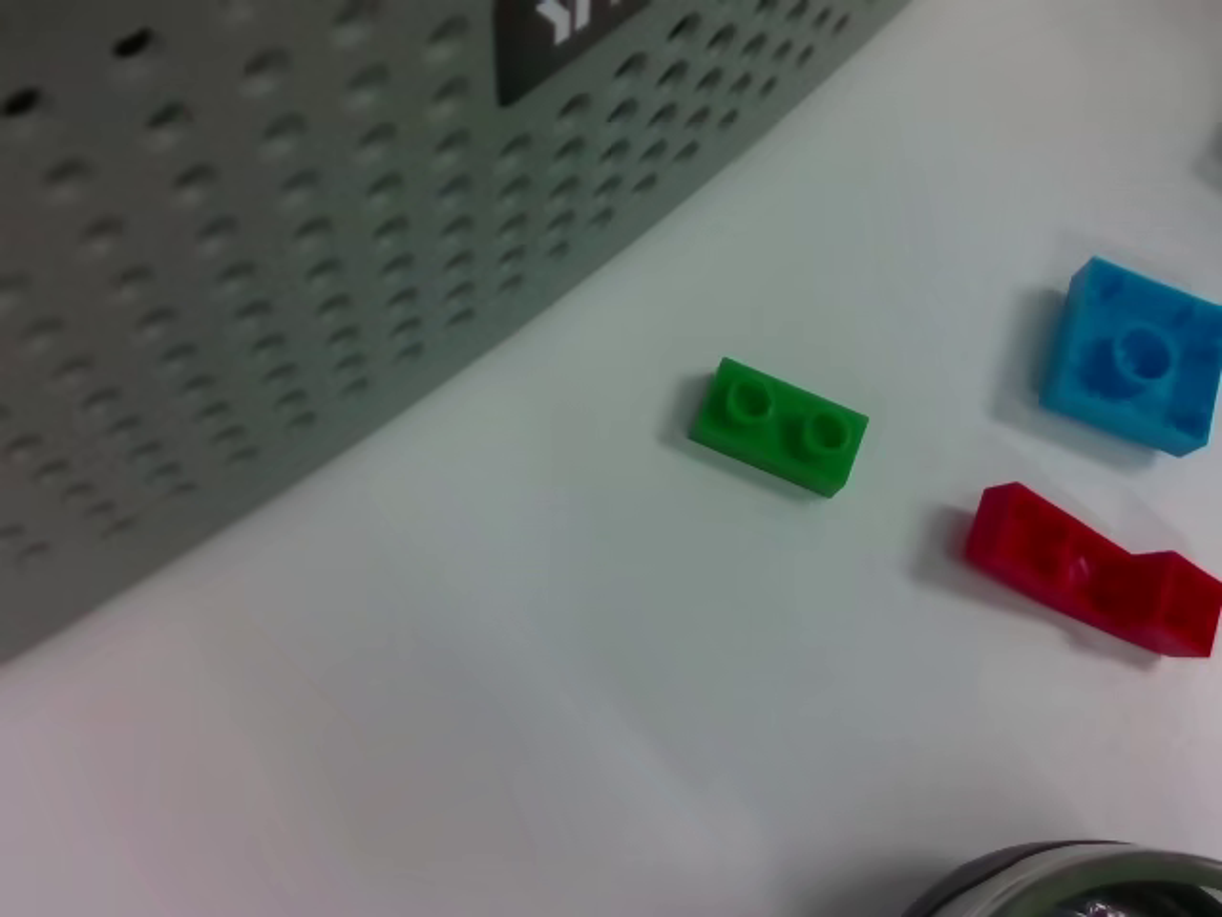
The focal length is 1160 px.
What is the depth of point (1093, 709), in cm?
22.6
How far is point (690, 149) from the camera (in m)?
0.209
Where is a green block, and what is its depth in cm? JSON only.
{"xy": [779, 425], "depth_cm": 22.5}
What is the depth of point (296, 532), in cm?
21.8
